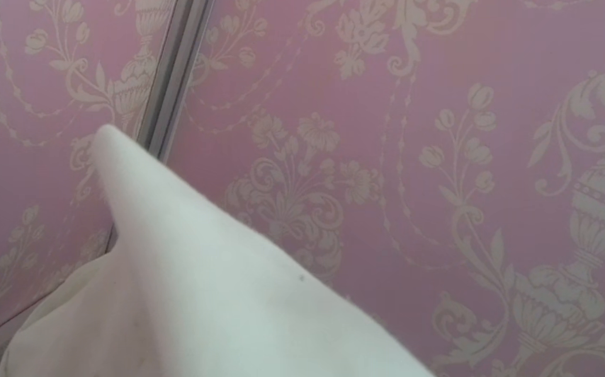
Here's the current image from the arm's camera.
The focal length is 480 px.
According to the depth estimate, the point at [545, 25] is 0.450 m from the camera.
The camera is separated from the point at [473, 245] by 0.546 m.
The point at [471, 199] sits 0.530 m from the camera.
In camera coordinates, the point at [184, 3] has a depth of 0.538 m.
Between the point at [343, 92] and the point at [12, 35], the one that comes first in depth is the point at [12, 35].
